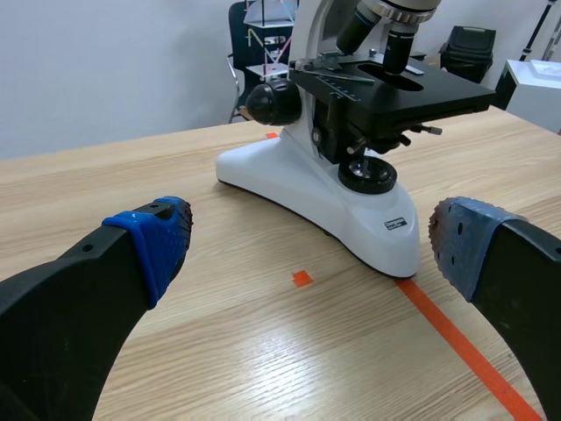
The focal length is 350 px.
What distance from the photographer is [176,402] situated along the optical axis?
26.7cm

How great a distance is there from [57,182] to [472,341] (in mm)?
547

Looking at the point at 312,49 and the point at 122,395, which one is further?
the point at 312,49

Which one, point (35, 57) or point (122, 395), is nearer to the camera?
point (122, 395)

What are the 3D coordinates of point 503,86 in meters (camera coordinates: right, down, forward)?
(1.259, -0.747, 1.951)

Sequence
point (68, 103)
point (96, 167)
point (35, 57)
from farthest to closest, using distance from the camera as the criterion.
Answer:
point (68, 103), point (35, 57), point (96, 167)

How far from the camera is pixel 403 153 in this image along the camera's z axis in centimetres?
59.1

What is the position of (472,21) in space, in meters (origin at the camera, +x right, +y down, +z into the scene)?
(1.189, -1.227, 2.138)

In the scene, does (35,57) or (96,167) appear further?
(35,57)

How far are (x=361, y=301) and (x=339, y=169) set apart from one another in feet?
0.473

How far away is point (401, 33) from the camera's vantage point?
28.4cm

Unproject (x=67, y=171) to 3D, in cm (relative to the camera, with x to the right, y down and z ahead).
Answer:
(-31.8, -6.7, 50.5)

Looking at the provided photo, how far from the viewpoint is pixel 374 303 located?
34.7cm

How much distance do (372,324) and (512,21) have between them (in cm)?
256.3

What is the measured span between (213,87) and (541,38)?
79.89 inches

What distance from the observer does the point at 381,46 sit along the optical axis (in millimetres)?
372

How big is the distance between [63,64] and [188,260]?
4.180 ft

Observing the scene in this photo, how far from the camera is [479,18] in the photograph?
83.58 inches

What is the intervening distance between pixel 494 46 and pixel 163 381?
8.850 ft

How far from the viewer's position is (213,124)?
5.404 ft

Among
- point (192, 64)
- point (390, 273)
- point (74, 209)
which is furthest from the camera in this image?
point (192, 64)

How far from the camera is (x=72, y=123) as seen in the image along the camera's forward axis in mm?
1364

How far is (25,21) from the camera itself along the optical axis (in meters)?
1.144
